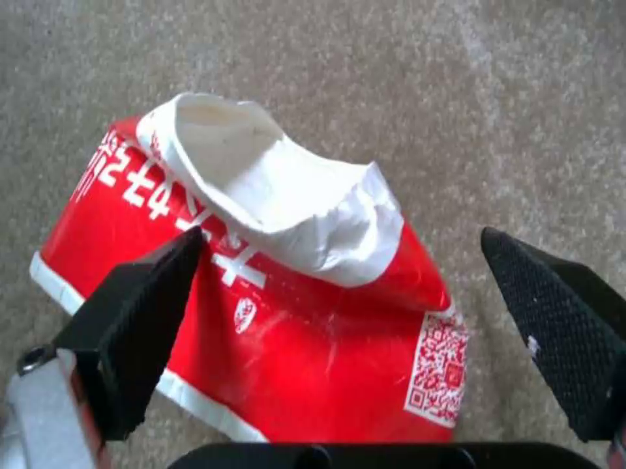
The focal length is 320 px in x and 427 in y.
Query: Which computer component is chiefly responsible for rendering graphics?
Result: The graphics processing unit (GPU)
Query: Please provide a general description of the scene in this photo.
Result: A crumpled red packet with white markings and a white inner surface lies on a rough, grey-brown surface. A square printed code appears near one of its corners. The dark, textured fingers of a gripper are visible at the left and right of the view.
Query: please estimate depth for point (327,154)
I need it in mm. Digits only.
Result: 166
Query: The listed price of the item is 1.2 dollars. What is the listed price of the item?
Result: 1.2 dollars
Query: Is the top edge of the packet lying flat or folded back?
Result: Folded back
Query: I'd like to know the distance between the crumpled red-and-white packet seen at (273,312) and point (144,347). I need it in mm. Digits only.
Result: 44
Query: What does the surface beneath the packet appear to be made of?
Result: The surface appears to be made of concrete or a similar rough, stone-like material.
